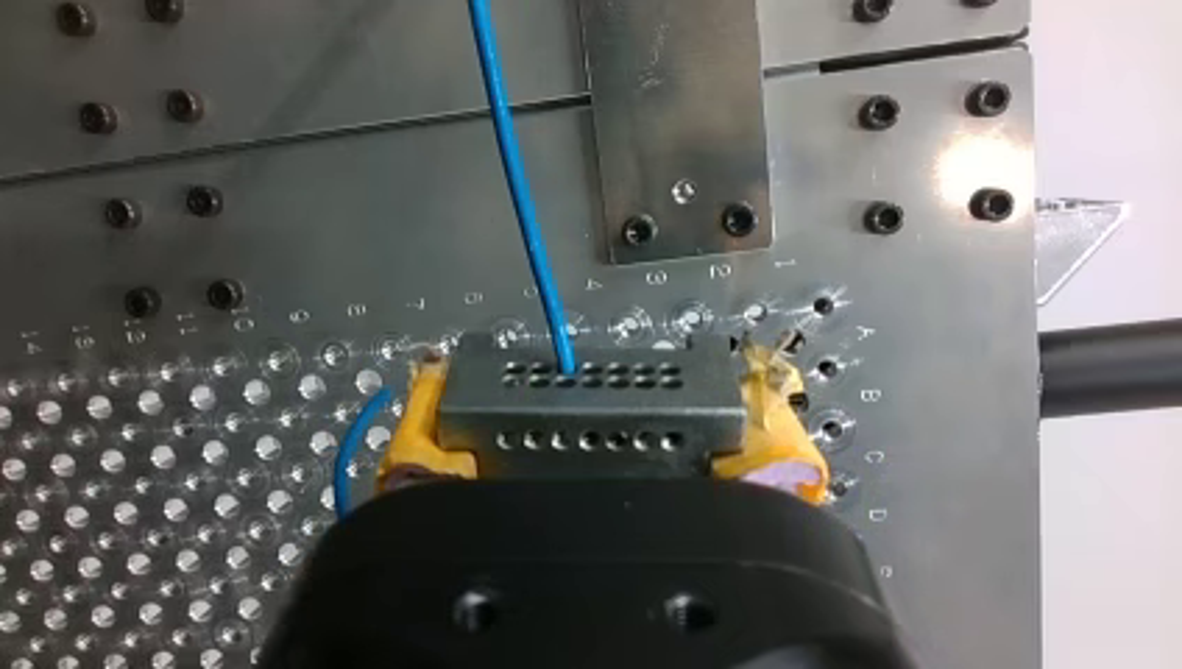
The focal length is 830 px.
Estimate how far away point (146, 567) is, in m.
0.311
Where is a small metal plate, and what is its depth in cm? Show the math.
Location: (676, 76)
Opposite edges: (598, 132), (762, 116)
Apparent size = sqrt((762 - 598)^2 + (132 - 116)^2) = 165 px
Physical size: about 4.9 cm
Distance from the camera = focal length * physical size / apparent size = 830 * 4.9 / 165 = 24.6 cm
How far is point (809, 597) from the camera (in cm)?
7.5
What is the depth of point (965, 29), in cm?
23.9
